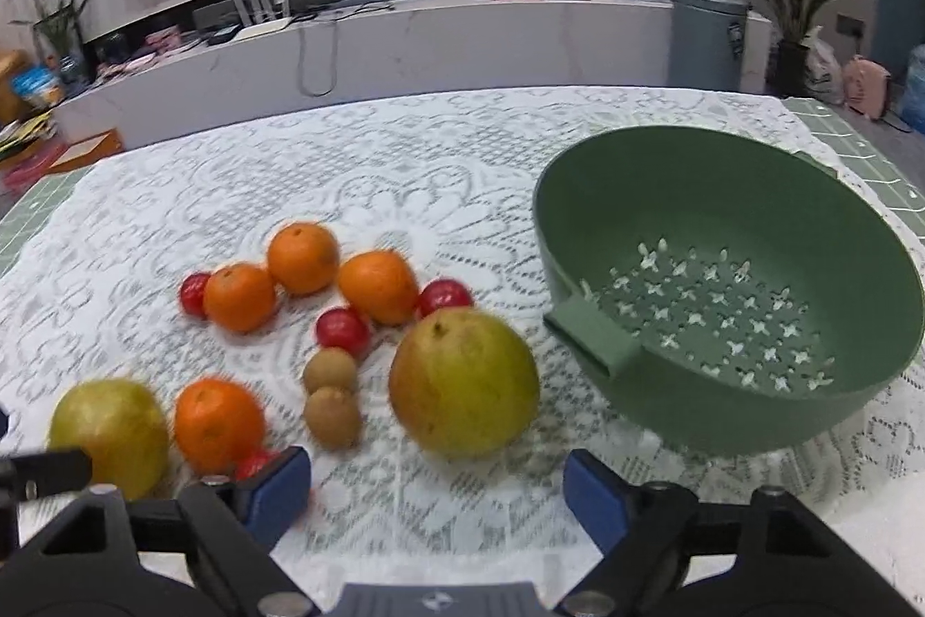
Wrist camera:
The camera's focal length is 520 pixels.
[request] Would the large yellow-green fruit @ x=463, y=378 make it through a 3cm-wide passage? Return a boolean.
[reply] false
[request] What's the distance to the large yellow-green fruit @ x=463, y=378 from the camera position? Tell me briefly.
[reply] Measured from the camera, the large yellow-green fruit @ x=463, y=378 is 18.9cm away.
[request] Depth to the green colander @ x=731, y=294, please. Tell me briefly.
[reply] The depth of the green colander @ x=731, y=294 is 28.2cm.
